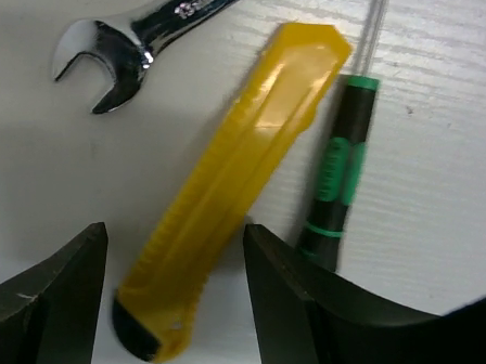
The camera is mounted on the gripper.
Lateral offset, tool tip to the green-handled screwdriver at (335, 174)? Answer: Around 5.1 centimetres to the right.
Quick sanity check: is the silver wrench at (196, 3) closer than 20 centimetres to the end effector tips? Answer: yes
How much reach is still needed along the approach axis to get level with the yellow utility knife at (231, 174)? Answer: 0.5 centimetres from the fingertips.
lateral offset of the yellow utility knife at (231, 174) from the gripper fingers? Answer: I'd say 1.8 centimetres to the right.
